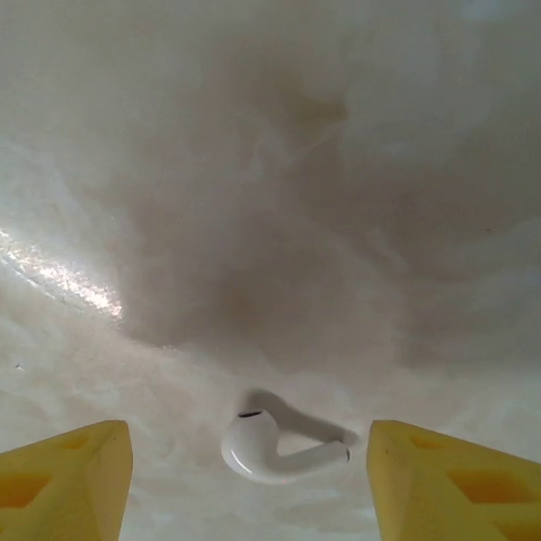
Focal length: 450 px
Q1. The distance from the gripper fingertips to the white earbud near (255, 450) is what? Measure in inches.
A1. It measures 0.9 inches.

